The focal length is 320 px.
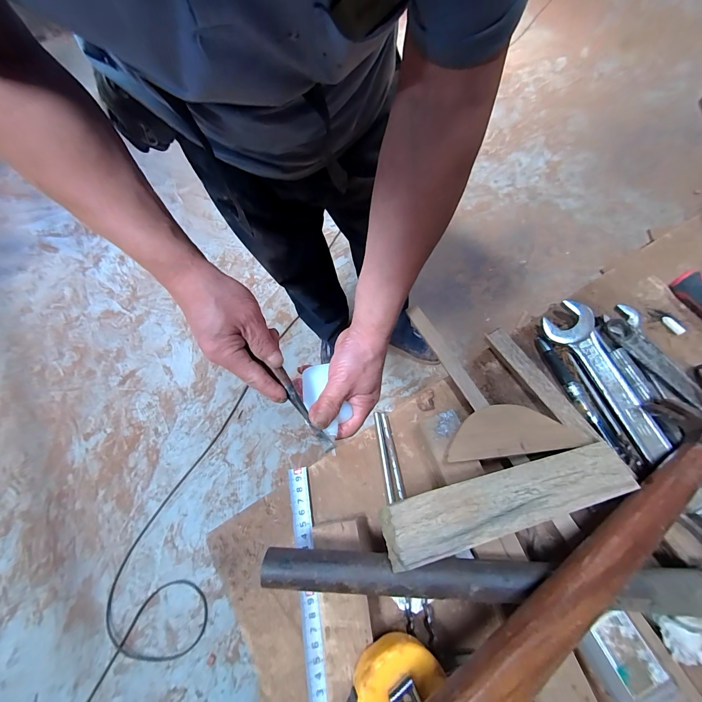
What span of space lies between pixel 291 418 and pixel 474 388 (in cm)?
79.4

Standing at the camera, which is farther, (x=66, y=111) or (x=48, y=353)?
(x=48, y=353)

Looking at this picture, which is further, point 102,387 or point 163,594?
point 102,387

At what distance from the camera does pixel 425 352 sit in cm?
103.8

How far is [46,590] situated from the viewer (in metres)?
0.889

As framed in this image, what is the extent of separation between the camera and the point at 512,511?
230 millimetres

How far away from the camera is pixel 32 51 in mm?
256

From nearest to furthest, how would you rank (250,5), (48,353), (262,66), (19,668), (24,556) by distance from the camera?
1. (250,5)
2. (262,66)
3. (19,668)
4. (24,556)
5. (48,353)

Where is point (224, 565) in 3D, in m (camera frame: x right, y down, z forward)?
(-0.115, 0.195, 0.290)

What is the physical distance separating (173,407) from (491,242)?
1.305m

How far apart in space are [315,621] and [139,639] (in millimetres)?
916

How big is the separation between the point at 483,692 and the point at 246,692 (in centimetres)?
93.5

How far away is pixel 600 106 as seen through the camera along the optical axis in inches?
58.88

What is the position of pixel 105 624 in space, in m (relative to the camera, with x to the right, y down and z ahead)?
(-0.649, 0.722, 0.845)

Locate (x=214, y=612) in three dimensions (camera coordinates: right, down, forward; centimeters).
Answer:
(-35.8, 68.5, 83.8)

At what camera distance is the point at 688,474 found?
0.255 meters

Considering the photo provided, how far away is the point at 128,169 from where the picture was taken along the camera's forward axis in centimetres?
27.9

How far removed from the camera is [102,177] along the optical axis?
266 millimetres

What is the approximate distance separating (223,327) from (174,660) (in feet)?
3.319

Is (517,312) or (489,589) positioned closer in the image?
(489,589)

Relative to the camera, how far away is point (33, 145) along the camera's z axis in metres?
0.249

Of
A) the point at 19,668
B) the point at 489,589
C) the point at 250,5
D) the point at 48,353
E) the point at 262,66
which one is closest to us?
the point at 250,5

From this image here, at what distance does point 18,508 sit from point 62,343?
0.555 meters
